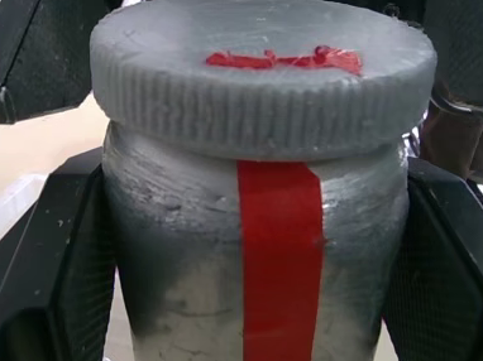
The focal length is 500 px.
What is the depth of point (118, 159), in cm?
7.2
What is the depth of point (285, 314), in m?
0.066
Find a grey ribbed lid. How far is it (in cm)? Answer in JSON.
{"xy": [280, 114], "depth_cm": 5.7}
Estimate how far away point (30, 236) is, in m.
0.069
